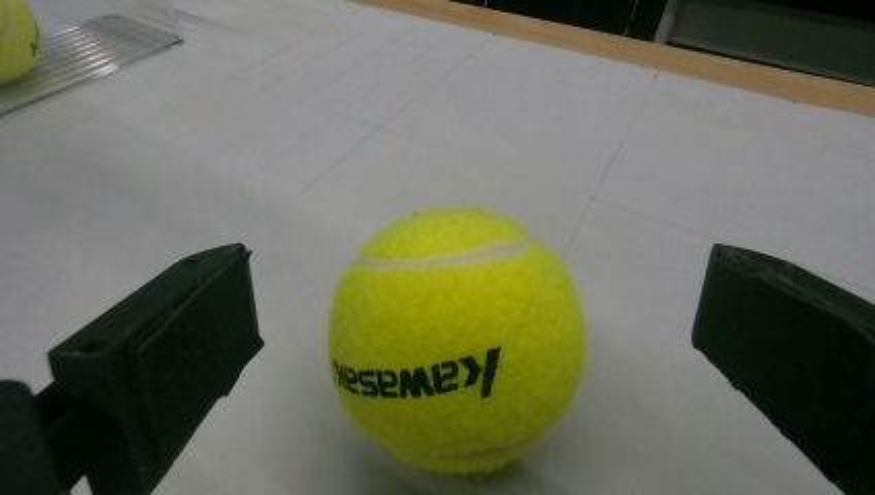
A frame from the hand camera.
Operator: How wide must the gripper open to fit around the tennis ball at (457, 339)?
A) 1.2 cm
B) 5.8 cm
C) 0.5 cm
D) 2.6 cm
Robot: B)
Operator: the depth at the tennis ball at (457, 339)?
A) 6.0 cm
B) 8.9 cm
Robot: B)
